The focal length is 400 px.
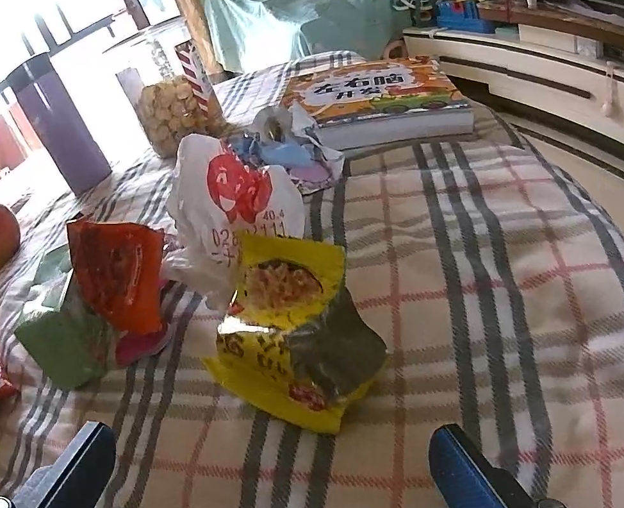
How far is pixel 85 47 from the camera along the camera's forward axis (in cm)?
294.0

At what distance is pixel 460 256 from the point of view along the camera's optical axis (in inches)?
6.61

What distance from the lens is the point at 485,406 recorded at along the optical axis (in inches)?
4.95

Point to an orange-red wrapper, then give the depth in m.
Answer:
(120,278), 0.185 m

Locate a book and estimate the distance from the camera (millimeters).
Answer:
(383, 98), 304 millimeters

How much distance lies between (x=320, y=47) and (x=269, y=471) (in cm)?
170.4

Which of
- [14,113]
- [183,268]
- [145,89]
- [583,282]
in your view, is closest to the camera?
[583,282]

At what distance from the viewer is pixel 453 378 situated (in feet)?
0.451

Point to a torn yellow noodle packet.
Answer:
[293,342]

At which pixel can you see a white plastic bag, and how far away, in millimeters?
[226, 210], 167 millimeters

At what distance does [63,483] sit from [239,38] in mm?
2258

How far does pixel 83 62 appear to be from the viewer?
2.989m

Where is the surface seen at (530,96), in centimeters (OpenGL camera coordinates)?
(80.6, 60.1, -121.0)

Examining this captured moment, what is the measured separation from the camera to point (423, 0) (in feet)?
4.844

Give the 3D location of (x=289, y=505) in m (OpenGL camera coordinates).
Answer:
(-0.006, -0.082, -0.111)

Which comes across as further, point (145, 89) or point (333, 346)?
point (145, 89)

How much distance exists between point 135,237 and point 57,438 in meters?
0.117

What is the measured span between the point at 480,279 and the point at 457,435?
7.9 centimetres

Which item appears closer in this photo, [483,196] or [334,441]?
[334,441]

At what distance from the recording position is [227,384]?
14.8 centimetres

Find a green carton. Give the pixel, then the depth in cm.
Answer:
[66, 345], 16.5 cm

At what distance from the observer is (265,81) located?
1.803ft
